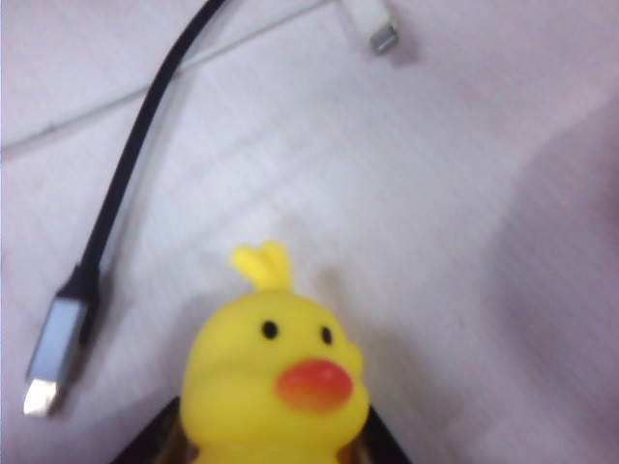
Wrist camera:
What's the range from the camera to the small yellow duck @ column 276, row 381?
A: 2.9 in B: 2.1 in
A
Can you tell how far the surface at column 135, row 70 is from the camera?
A: 6.1 in B: 9.8 in
A
Is the surface at column 183, row 293 less than 2.1 in from the camera?
A: No B: Yes
A
Where along the depth axis is the surface at column 509, row 404, counting from the camera?
A: 2.7 in B: 4.0 in
B
The surface at column 390, row 359: less than 2 in from camera?
A: No B: Yes
A
Identify the one closer to the camera: the surface at column 375, row 136 or the surface at column 196, row 364.
A: the surface at column 196, row 364 B: the surface at column 375, row 136
A
What's the z-distance of the surface at column 515, row 182 from the camera?
A: 2.8 in B: 5.0 in C: 8.8 in
B
